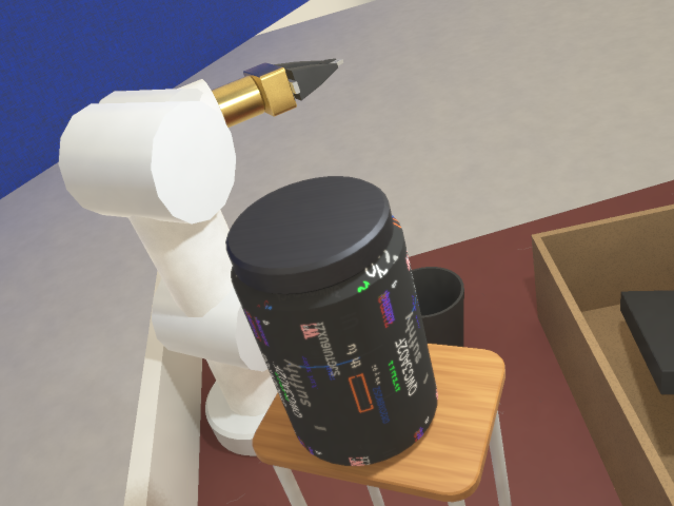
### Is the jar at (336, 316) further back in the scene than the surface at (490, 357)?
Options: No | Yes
No

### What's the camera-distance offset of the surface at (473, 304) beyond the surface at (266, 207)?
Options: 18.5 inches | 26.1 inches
18.5 inches

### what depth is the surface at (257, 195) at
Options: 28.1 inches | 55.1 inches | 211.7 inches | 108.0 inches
108.0 inches

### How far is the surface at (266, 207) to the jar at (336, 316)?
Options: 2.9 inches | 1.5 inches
2.9 inches

